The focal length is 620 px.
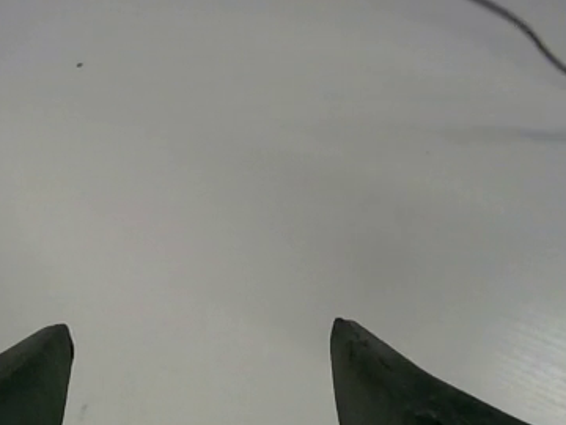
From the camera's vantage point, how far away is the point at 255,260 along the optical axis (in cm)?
38.0

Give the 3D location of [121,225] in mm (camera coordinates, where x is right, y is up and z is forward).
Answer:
(-111, -9, 420)

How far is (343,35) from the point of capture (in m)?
0.44

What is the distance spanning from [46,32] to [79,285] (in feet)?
0.82

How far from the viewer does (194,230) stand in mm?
402

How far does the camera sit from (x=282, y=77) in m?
0.44

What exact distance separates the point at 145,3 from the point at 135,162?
0.15m

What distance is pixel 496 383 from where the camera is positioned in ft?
1.03

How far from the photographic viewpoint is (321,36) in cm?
44.3

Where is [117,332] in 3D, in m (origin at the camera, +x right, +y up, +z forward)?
(-0.106, -0.077, 0.385)

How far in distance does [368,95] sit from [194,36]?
152 millimetres

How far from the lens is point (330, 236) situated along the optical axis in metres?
0.37

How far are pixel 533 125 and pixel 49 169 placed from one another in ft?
1.09

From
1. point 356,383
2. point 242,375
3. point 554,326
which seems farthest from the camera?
point 242,375

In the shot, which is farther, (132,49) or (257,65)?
(132,49)

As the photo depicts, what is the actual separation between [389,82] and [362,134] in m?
0.04

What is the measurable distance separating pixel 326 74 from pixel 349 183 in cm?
8.6

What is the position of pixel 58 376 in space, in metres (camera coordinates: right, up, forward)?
(-0.049, -0.036, 0.131)

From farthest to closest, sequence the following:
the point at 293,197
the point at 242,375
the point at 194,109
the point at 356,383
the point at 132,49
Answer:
the point at 132,49
the point at 194,109
the point at 293,197
the point at 242,375
the point at 356,383

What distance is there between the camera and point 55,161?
0.46 m

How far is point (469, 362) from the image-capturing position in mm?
322

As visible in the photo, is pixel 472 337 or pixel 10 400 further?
pixel 472 337

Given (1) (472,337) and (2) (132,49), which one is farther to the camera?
(2) (132,49)
